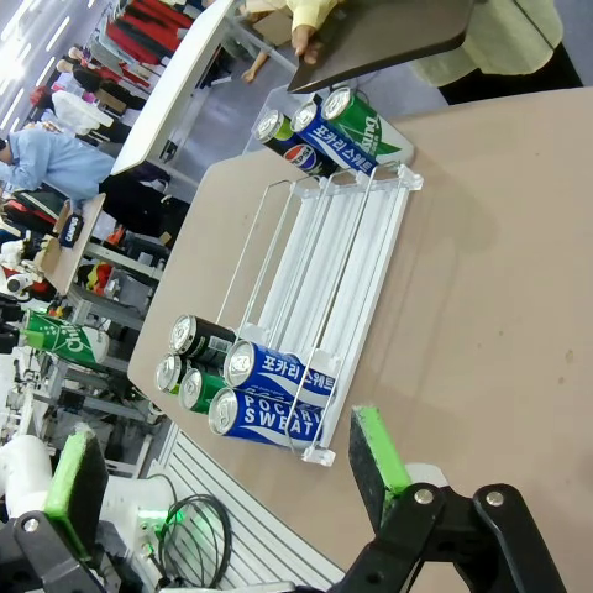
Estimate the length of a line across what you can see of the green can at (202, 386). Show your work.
Physical size ≈ 5.1 cm
Endpoints: (190, 411), (209, 373)
Size in pixels = √((209 − 190)² + (411 − 373)²) = 42 px
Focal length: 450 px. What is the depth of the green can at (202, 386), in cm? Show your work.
Depth = focal length × physical size / size in pixels = 450 × 5.1 / 42 = 54.6 cm
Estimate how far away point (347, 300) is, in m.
0.570
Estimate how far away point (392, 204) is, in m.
0.562
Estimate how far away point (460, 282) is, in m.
0.452
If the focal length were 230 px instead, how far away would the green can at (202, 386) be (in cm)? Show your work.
Depth = focal length × physical size / size in pixels = 230 × 5.1 / 42 = 27.9 cm
